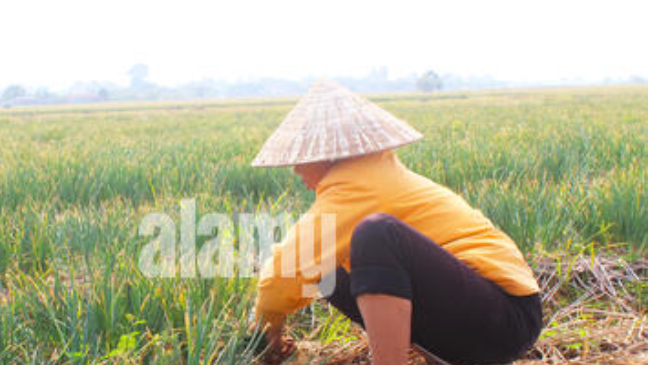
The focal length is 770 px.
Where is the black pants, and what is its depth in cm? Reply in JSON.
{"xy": [437, 294], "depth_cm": 182.9}
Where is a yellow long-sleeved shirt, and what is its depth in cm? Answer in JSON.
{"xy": [397, 201], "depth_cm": 191.4}
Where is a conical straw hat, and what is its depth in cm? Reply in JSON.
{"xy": [333, 128], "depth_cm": 190.6}
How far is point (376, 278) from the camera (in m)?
1.77
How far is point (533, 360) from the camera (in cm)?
223.0
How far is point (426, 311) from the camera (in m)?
1.87
